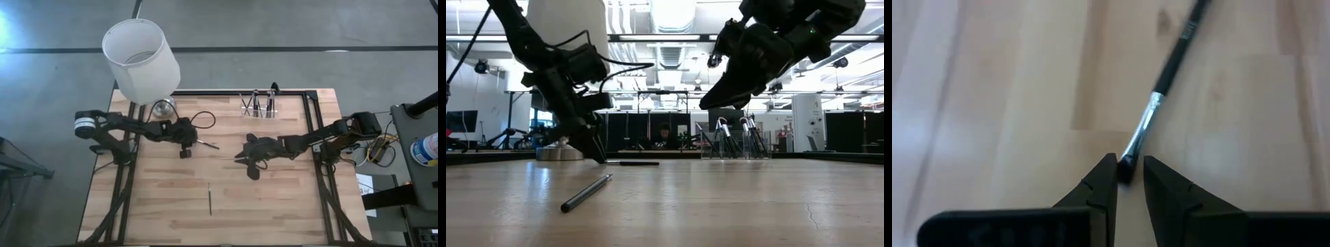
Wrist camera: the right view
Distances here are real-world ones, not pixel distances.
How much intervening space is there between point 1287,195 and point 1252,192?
0.58 inches

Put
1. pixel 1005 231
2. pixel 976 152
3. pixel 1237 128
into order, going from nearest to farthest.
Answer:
1. pixel 1005 231
2. pixel 1237 128
3. pixel 976 152

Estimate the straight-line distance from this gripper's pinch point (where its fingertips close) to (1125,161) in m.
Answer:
0.006

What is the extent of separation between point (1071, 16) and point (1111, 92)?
0.06 metres

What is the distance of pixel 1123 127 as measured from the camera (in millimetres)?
120

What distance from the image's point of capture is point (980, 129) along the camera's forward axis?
0.441 ft

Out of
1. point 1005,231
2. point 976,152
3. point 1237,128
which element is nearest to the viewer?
point 1005,231

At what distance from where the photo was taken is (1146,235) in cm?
10.7

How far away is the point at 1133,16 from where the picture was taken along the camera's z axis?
135 millimetres

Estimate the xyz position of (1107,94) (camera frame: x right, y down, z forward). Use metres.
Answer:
(-0.003, -0.018, 0.126)

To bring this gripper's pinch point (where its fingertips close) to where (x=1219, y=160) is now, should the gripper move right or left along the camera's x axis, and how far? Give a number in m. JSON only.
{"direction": "right", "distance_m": 0.043}

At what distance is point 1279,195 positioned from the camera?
0.10 metres

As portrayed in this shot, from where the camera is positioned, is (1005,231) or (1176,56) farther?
(1176,56)

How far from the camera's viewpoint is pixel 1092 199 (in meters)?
0.06

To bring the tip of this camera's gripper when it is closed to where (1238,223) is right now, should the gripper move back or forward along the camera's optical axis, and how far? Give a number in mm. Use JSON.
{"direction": "back", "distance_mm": 70}

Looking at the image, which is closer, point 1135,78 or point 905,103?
point 1135,78

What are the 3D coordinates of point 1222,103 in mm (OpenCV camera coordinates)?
(57, -12, 115)

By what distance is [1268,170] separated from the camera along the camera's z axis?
0.10 metres

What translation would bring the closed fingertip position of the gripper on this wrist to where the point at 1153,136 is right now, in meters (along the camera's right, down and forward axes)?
(0.011, -0.013, 0.007)

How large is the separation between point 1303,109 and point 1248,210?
2.24 inches

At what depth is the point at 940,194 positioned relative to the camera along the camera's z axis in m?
0.13

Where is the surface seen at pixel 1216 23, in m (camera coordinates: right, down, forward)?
(0.059, -0.058, 0.125)

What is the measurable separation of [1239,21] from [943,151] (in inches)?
7.54

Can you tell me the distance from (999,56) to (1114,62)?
0.08m

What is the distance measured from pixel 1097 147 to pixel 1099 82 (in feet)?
0.12

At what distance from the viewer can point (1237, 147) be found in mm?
109

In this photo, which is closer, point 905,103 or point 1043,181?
point 1043,181
